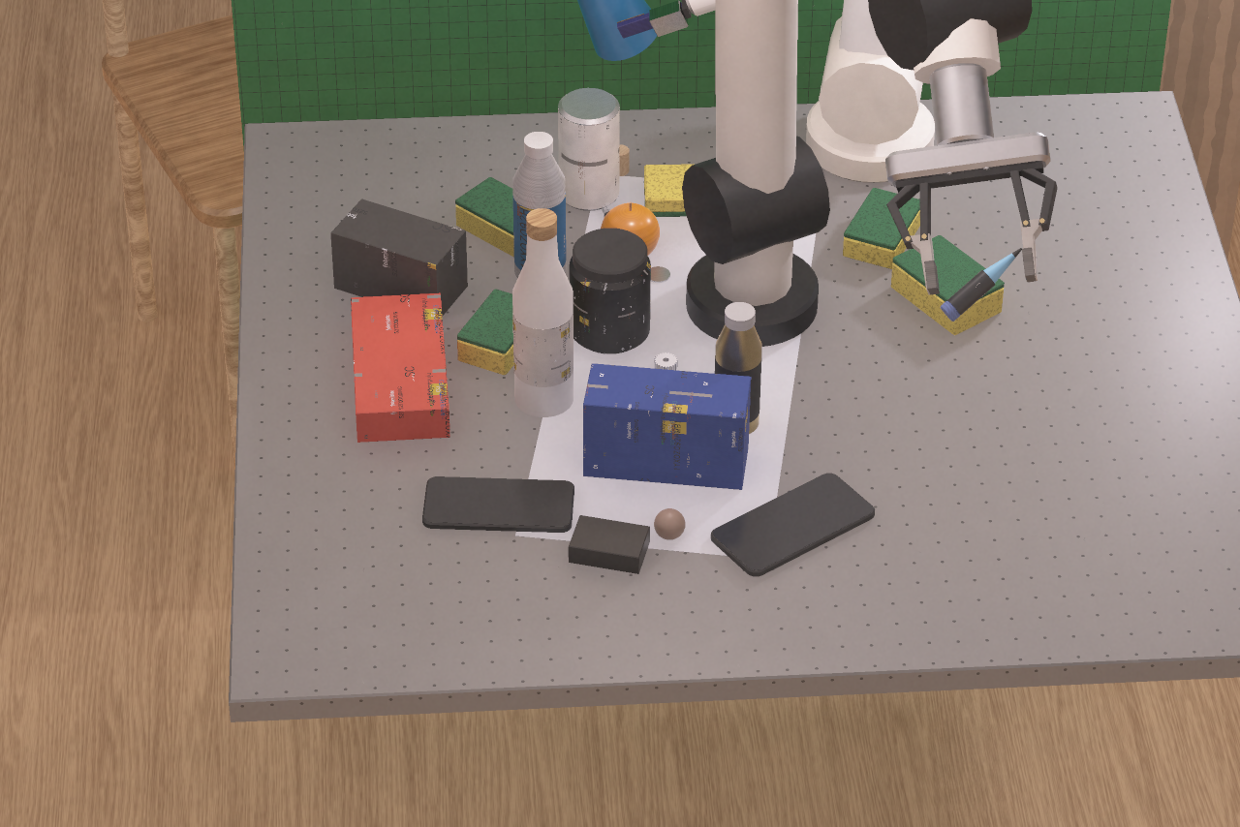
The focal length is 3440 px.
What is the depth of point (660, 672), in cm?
320.0
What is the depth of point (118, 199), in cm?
514.4
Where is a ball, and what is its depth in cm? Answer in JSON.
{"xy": [669, 524], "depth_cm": 331.6}
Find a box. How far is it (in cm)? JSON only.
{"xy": [666, 426], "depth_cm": 334.9}
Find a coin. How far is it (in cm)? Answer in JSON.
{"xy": [660, 274], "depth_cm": 364.7}
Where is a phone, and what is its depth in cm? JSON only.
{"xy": [498, 505], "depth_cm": 336.1}
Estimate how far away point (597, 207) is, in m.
3.727
